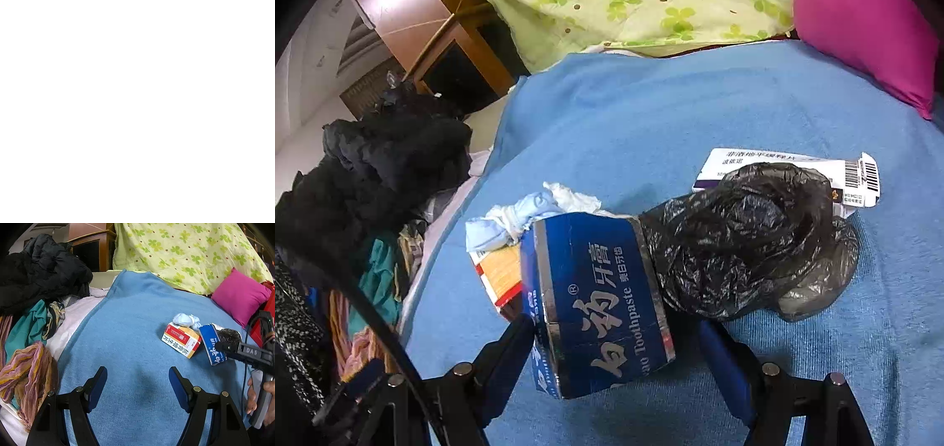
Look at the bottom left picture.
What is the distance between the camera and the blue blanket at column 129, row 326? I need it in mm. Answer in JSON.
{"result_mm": 281}
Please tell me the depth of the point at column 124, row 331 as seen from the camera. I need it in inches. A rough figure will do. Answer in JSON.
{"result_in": 10}
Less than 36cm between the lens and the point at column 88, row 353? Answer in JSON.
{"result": true}
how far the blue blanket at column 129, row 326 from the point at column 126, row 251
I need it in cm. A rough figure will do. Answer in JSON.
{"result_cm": 86}
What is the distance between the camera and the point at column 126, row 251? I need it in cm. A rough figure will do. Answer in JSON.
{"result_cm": 68}
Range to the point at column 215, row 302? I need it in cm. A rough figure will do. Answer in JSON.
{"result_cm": 57}
